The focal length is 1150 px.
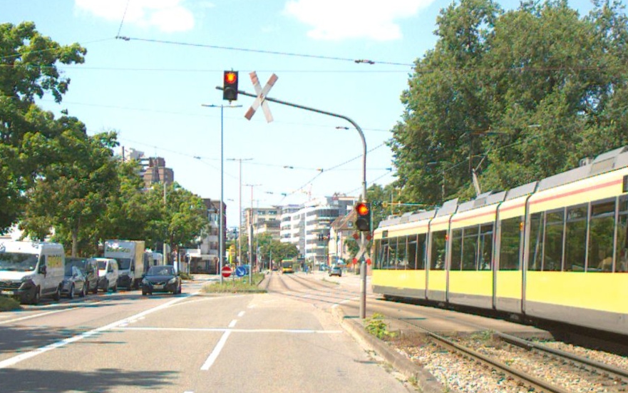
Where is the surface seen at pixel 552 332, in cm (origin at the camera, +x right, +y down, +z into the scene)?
(526, 284, 2529)

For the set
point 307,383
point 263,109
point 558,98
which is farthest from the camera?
point 558,98

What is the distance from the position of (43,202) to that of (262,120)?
3442cm

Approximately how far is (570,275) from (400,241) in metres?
22.5

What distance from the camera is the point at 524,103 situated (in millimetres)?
71468

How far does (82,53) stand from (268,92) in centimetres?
2416

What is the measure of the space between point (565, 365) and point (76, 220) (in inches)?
2242

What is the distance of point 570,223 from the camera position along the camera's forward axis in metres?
23.2

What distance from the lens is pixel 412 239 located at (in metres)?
51.3

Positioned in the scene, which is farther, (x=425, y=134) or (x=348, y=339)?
(x=425, y=134)

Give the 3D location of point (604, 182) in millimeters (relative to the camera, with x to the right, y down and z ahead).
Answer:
(5258, -246, 20992)

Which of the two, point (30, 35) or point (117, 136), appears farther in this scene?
point (117, 136)

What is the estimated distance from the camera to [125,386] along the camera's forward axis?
1445 centimetres

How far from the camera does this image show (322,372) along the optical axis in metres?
17.2

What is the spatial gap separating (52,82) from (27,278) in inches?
385

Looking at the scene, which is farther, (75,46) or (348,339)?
(75,46)

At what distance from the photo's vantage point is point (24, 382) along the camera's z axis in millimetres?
14626

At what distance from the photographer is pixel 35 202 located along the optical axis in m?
62.4

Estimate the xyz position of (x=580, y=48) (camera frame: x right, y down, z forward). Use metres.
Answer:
(16.77, -8.82, 73.20)

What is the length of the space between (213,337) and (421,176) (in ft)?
172

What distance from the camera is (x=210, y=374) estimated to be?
1632 cm

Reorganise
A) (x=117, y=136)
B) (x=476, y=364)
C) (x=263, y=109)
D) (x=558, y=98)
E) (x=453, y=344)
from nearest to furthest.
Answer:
(x=476, y=364) < (x=453, y=344) < (x=263, y=109) < (x=558, y=98) < (x=117, y=136)

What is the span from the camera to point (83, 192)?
235 ft
